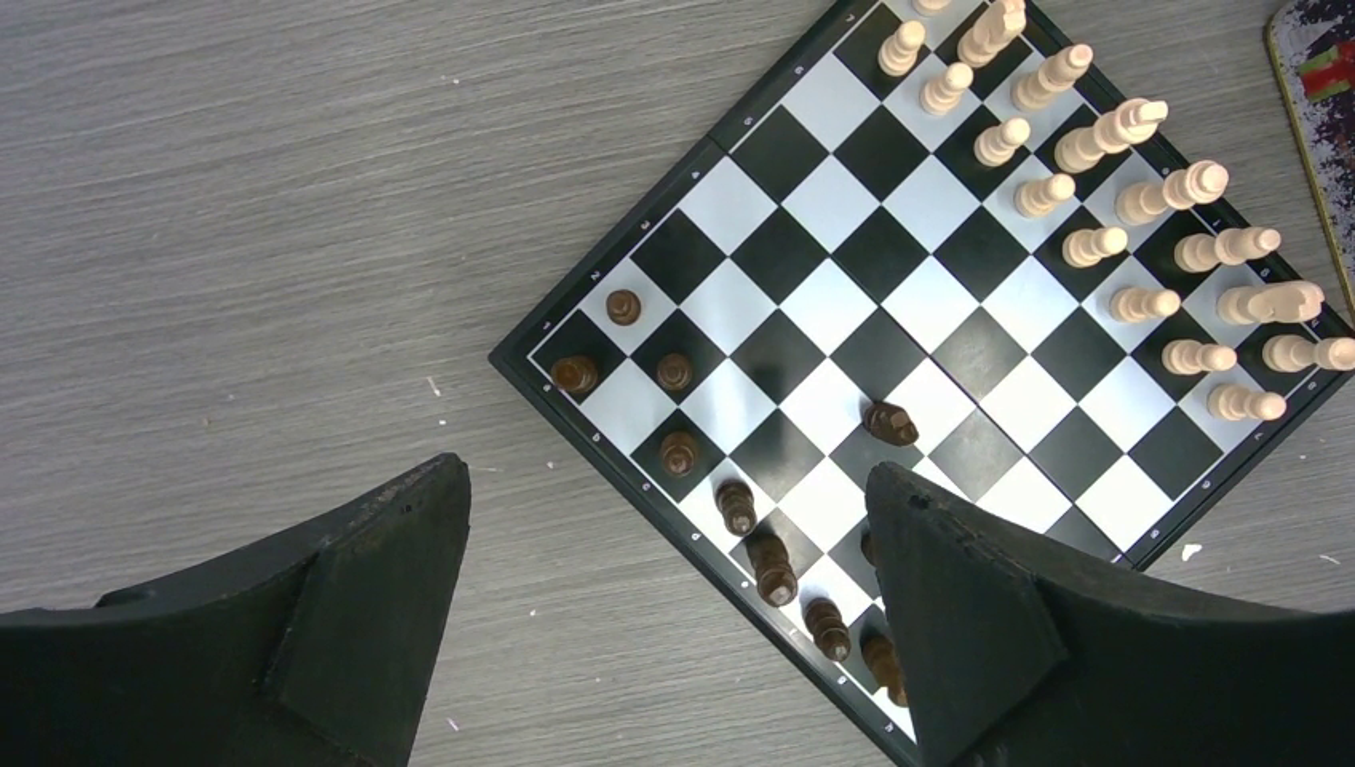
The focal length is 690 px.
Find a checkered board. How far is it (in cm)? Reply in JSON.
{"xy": [830, 256], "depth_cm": 30.7}
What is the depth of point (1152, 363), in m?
0.306
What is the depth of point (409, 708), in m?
0.114
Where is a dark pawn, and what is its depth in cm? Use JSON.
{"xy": [825, 623], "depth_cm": 29.2}
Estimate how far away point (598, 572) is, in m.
0.333
